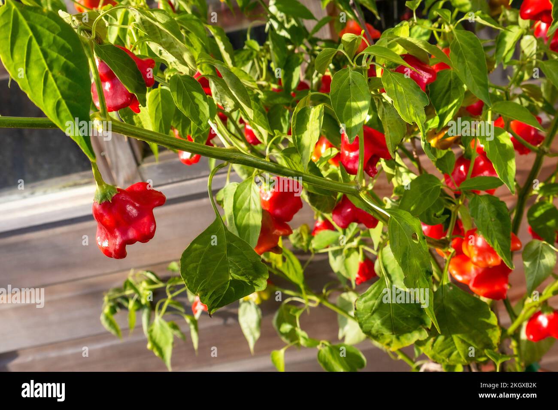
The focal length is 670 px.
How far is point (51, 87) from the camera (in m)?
0.309
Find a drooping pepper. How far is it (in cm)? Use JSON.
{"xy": [126, 218], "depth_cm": 43.0}
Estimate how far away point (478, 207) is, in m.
0.491
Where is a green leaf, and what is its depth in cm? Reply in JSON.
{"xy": [221, 267], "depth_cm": 41.6}
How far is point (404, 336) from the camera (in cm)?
52.6
